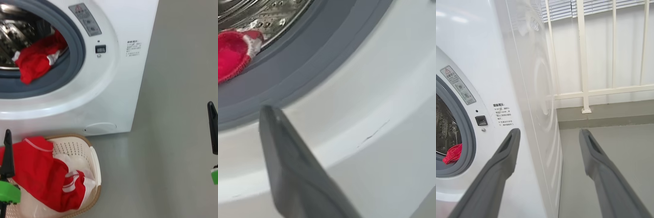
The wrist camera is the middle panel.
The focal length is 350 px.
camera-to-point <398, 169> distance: 15.8 in
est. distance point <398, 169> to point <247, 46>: 7.7 in
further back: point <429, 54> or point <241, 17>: Point <241, 17>
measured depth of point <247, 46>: 13.3 in
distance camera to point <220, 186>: 13.7 in
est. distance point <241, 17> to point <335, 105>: 13.2 in
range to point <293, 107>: 12.7 in
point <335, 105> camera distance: 13.3 in
